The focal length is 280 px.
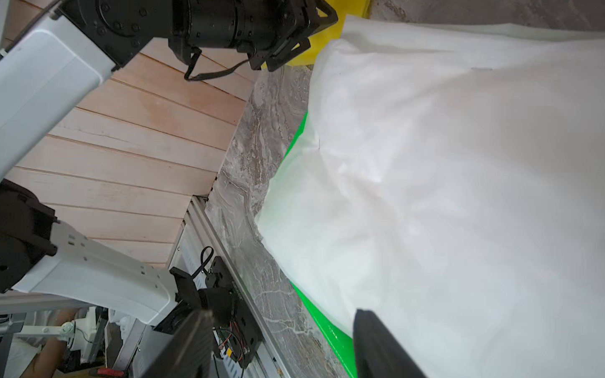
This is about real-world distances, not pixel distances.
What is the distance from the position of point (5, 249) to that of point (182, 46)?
8.96 inches

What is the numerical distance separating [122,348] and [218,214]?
570 mm

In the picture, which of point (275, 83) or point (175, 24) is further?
point (275, 83)

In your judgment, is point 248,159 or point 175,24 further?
point 248,159

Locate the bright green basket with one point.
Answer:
(337,339)

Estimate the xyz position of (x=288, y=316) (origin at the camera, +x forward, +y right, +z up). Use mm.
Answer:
(460, -25, -188)

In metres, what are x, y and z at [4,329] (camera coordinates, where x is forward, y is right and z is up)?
(0.770, -0.837, -0.368)

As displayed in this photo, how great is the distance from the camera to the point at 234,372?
532 millimetres

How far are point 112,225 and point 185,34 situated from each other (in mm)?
599

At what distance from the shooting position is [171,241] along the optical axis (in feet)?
2.57

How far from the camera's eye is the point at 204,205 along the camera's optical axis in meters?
0.74

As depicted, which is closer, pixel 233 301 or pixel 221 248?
pixel 233 301

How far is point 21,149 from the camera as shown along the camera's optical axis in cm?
22.0

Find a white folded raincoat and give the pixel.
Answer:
(508, 178)

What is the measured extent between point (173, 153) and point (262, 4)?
0.48 meters

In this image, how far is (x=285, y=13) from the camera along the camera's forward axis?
28.5 cm

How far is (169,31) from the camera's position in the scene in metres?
0.23

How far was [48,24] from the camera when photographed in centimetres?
19.1

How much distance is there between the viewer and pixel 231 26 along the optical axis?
26.5 centimetres
